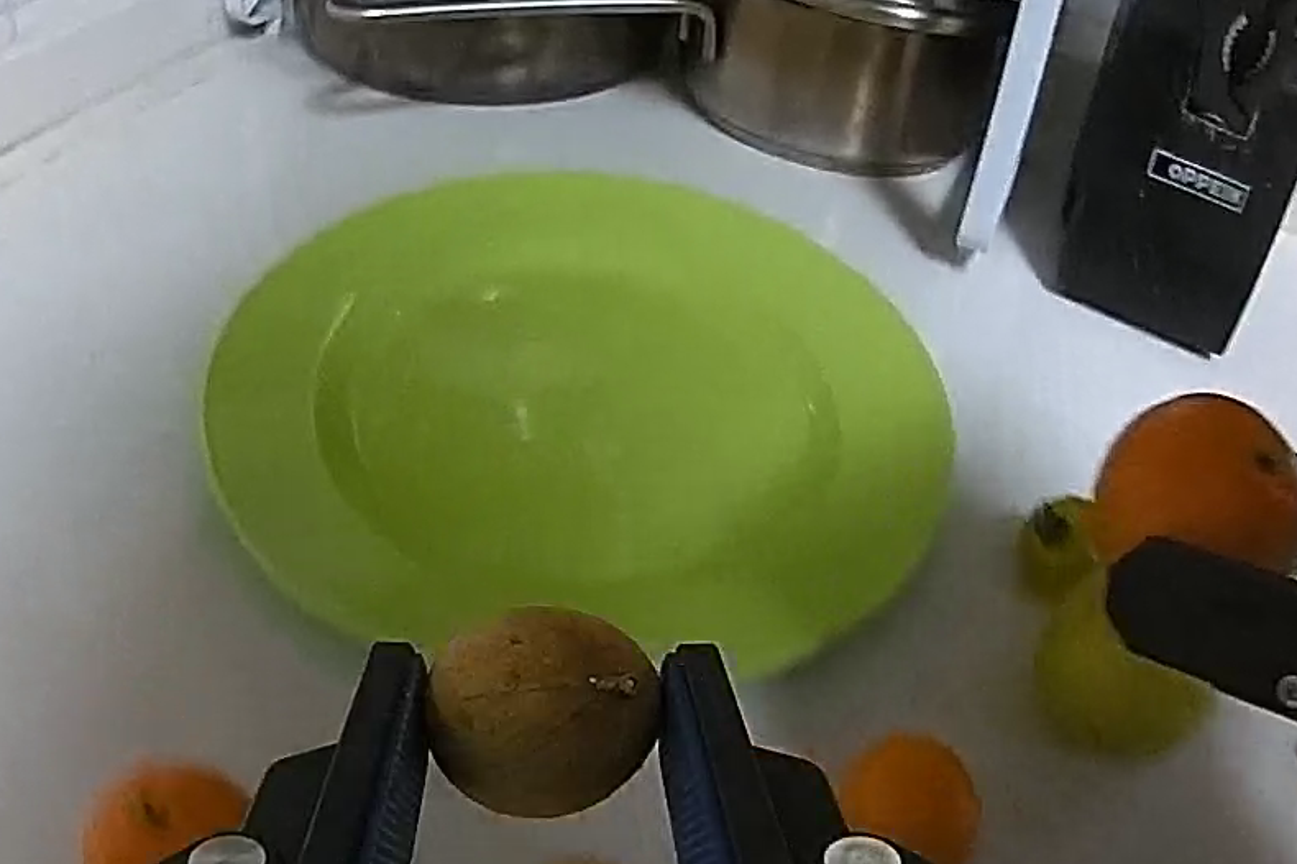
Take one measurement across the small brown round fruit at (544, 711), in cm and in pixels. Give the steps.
Actual span ~ 2.4 cm
Edge pixels: (544, 608), (544, 817)
Span in the image = 817 - 608 = 209 px
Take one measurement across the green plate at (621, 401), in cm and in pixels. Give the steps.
Actual span ~ 21.7 cm
Edge pixels: (205, 384), (951, 448)
Span in the image = sqrt((951 - 205)**2 + (448 - 384)**2) = 749 px
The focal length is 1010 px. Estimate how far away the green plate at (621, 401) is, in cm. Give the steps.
Distance from the camera = focal length * actual span / span in the image = 1010 * 21.7 / 749 = 29.3 cm
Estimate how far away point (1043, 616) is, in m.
0.26
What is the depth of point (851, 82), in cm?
40.0
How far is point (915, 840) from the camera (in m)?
0.18
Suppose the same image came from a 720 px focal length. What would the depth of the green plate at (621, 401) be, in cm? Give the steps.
Distance from the camera = focal length * actual span / span in the image = 720 * 21.7 / 749 = 20.9 cm
